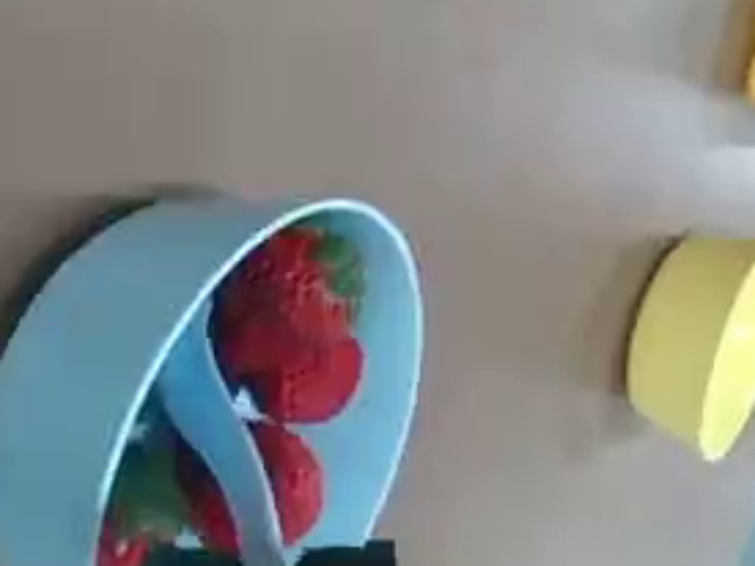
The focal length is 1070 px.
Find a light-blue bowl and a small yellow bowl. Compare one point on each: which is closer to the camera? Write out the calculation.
Light-blue bowl: pixel (113, 325), depth ≈ 19.7 cm
Small yellow bowl: pixel (717, 303), depth ≈ 49.3 cm
Comparison: 19.7 < 49.3
Answer: light-blue bowl
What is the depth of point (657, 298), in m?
0.52
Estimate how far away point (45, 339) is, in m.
0.20
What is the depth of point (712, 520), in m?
0.80
